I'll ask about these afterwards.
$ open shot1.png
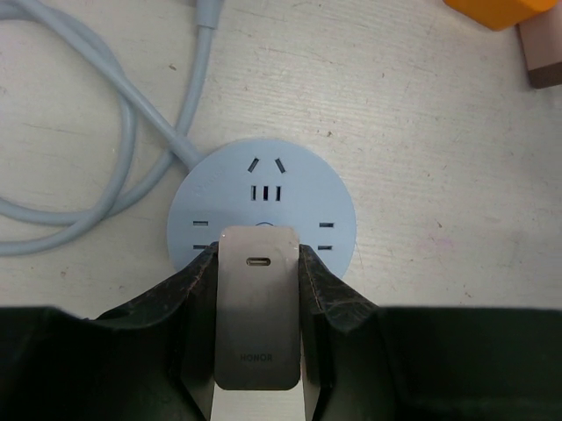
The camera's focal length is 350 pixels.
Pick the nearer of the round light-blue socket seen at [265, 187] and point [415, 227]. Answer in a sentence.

Between the round light-blue socket seen at [265, 187] and point [415, 227], the one more in the foreground is the round light-blue socket seen at [265, 187].

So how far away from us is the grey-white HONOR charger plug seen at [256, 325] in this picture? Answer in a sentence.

The camera sees the grey-white HONOR charger plug seen at [256, 325] at a depth of 114 mm.

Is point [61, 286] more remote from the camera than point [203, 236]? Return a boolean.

True

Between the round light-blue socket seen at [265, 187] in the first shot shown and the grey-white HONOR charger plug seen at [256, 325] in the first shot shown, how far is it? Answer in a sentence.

A string stretched from the grey-white HONOR charger plug seen at [256, 325] in the first shot shown to the round light-blue socket seen at [265, 187] in the first shot shown would measure 81 mm.

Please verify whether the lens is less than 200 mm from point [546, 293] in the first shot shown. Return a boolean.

False

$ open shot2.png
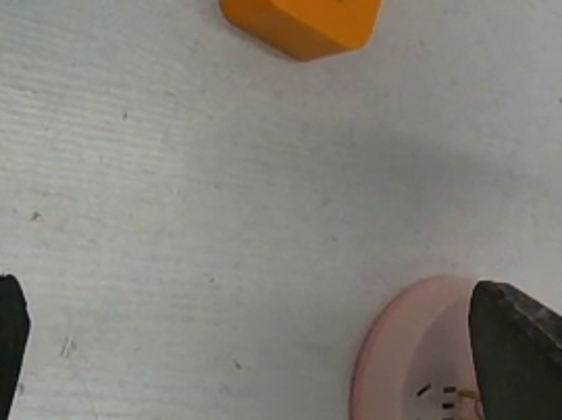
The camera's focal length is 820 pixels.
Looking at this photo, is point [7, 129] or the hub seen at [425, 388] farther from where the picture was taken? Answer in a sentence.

In terms of distance to the camera, between point [7, 129] and the hub seen at [425, 388] the larger belongs to the hub seen at [425, 388].

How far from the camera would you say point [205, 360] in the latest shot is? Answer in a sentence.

The range from the camera to point [205, 360] in the latest shot is 301 mm.

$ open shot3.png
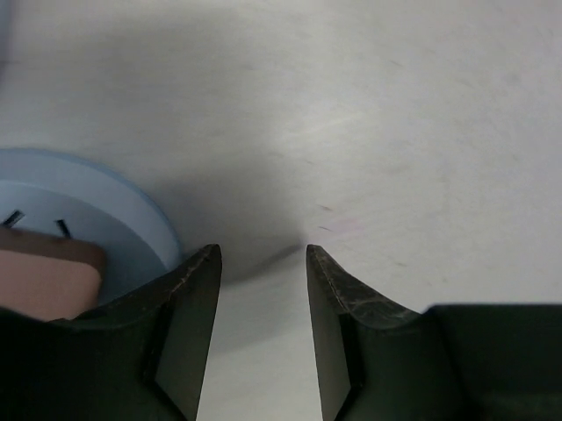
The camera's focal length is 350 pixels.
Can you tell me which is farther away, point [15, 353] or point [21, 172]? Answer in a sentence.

Looking at point [15, 353] and point [21, 172], the one further back is point [21, 172].

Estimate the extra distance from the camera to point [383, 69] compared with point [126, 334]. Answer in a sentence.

Relative to point [126, 334], point [383, 69] is further back by 71 mm.

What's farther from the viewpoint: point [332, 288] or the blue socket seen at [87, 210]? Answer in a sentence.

Comparing point [332, 288] with the blue socket seen at [87, 210], the object at greater depth is the blue socket seen at [87, 210].

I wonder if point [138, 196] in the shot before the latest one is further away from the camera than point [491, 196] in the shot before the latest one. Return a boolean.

False

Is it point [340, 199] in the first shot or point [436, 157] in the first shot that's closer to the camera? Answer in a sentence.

Of point [436, 157] in the first shot and point [340, 199] in the first shot, the one nearer the lens is point [340, 199] in the first shot.

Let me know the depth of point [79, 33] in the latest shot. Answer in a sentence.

The range from the camera to point [79, 33] in the latest shot is 108 mm.

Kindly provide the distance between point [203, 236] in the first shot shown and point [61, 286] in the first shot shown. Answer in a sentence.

The 3D distance between point [203, 236] in the first shot shown and point [61, 286] in the first shot shown comes to 101 mm.

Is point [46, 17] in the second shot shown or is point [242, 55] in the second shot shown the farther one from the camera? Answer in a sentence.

Between point [46, 17] in the second shot shown and point [242, 55] in the second shot shown, the object deeper in the scene is point [242, 55] in the second shot shown.

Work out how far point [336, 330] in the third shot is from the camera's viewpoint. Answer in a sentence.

The distance from the camera to point [336, 330] in the third shot comes out to 75 mm.

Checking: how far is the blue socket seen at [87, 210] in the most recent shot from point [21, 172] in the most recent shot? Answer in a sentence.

From the blue socket seen at [87, 210] in the most recent shot to point [21, 172] in the most recent shot it is 24 mm.

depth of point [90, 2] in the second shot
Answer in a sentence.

The depth of point [90, 2] in the second shot is 273 mm.

